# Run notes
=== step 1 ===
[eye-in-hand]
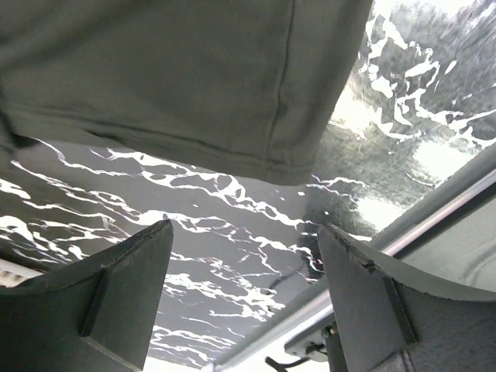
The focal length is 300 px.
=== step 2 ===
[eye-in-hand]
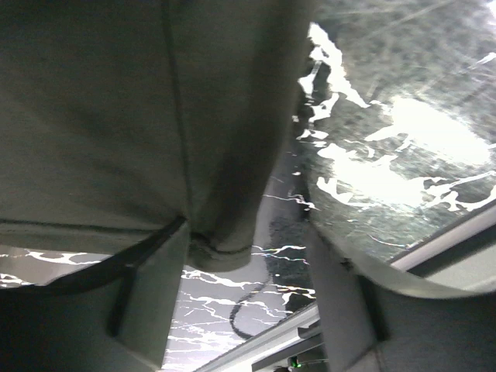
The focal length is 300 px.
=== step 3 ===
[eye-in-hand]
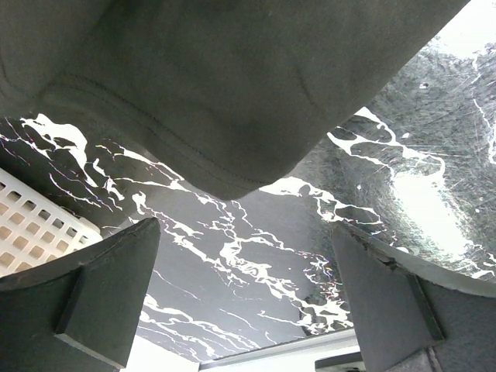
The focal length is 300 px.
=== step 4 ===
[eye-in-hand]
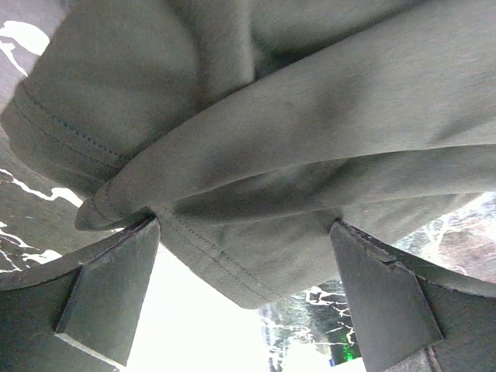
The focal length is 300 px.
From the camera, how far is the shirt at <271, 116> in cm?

10.3 centimeters

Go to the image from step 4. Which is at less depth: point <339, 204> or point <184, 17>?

point <184, 17>

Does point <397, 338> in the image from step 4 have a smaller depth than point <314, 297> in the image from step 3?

yep

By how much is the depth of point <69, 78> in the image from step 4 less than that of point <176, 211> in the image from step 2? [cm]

3.6 centimeters

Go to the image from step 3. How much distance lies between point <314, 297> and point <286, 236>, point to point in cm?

8.5 centimeters

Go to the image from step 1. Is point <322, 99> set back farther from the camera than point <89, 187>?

nope

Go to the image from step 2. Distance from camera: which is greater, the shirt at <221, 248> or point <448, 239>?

point <448, 239>

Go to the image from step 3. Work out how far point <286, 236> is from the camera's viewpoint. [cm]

21.6 centimeters

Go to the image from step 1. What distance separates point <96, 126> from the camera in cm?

20.2 centimeters

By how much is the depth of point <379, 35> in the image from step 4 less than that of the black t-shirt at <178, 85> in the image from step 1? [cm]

8.8 centimeters

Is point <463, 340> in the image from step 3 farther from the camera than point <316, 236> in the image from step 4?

nope

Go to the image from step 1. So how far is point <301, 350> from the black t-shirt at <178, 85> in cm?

37.9 centimeters

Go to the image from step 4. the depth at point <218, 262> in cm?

15.5 centimeters

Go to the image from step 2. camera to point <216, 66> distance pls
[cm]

8.8 centimeters

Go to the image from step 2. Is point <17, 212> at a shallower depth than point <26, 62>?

nope

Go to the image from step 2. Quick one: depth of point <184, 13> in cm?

7.7 centimeters

